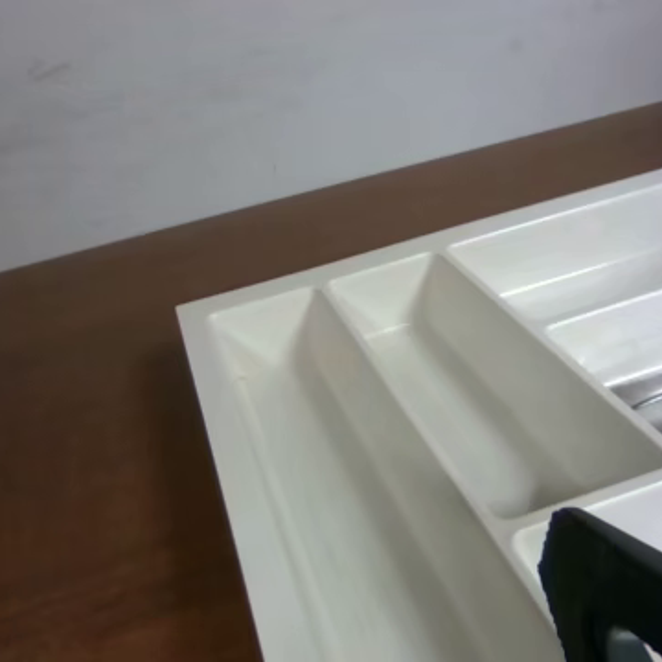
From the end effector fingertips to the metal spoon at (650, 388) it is 303 mm.
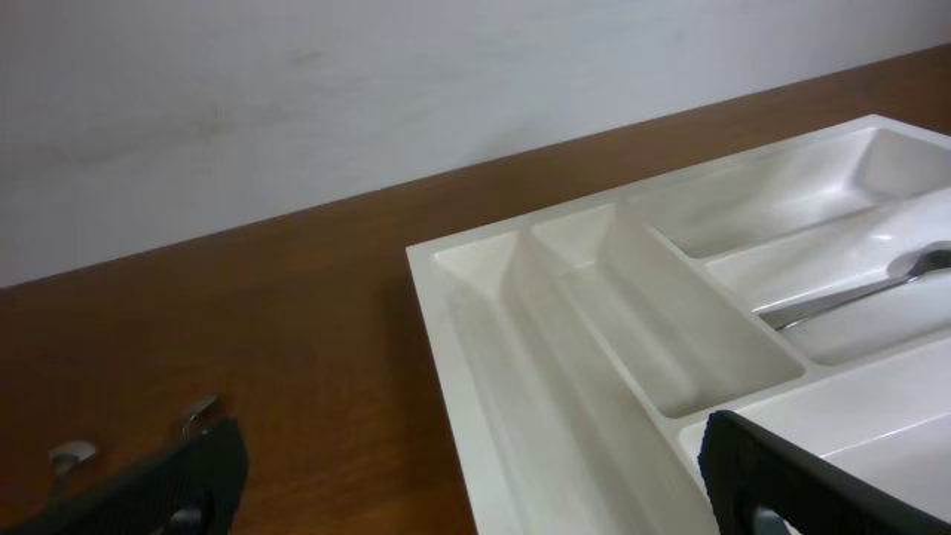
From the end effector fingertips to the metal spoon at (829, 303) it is 323 mm.
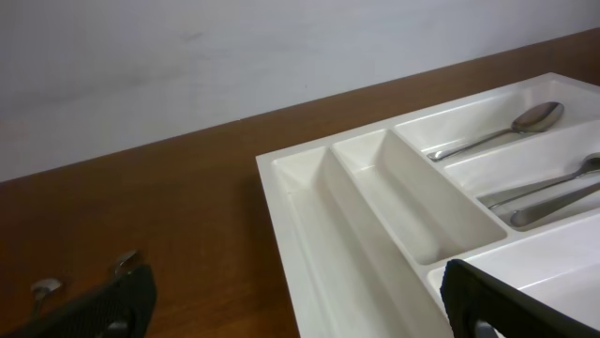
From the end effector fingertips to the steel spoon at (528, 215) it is 296 mm.
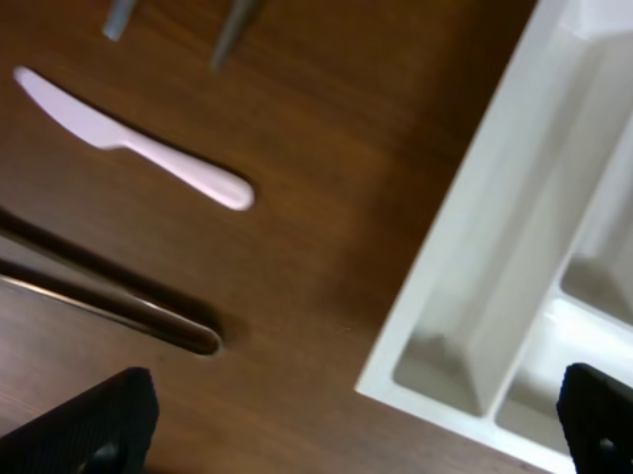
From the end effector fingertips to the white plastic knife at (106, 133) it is 282 mm.
